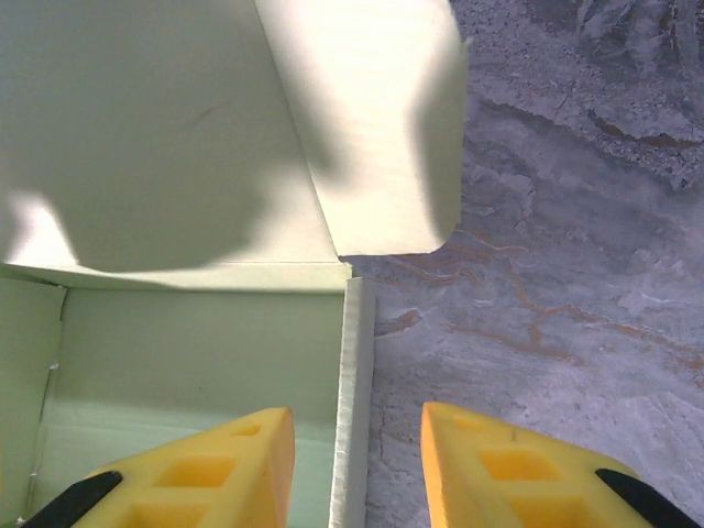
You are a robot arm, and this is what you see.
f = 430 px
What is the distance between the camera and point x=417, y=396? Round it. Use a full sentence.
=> The estimated depth of point x=417, y=396 from the camera is 16 cm.
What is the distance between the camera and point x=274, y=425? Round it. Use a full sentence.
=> The estimated depth of point x=274, y=425 from the camera is 8 cm.
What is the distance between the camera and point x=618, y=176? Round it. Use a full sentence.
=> The estimated depth of point x=618, y=176 from the camera is 16 cm.
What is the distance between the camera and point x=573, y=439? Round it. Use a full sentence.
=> The estimated depth of point x=573, y=439 from the camera is 15 cm.
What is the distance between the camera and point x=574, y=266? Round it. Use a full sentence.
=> The estimated depth of point x=574, y=266 from the camera is 16 cm.
